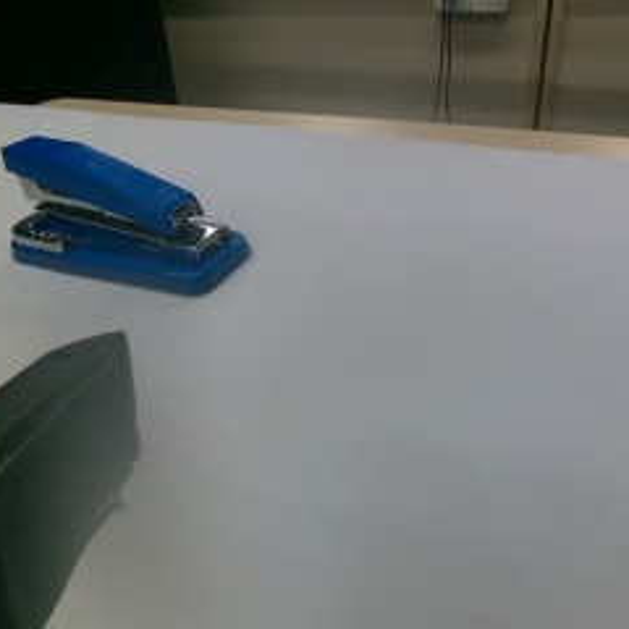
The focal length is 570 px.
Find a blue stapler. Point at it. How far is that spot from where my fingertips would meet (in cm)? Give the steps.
Where the fingertips would meet: at (397, 347), depth ≈ 11.2 cm
Blue stapler: at (116, 229), depth ≈ 28.6 cm
Ahead = object depth - fingertip depth = 28.6 - 11.2 = 17.4 cm
Right of the fingertips ≈ -12.8 cm
Down from the fingertips ≈ -4.9 cm
Total distance = √(ahead² + right² + down²) = √(17.4² + (-12.8)² + (-4.9)²) = 22.1 cm
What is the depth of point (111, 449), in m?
0.081
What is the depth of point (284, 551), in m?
0.162
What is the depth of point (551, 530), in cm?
16.1
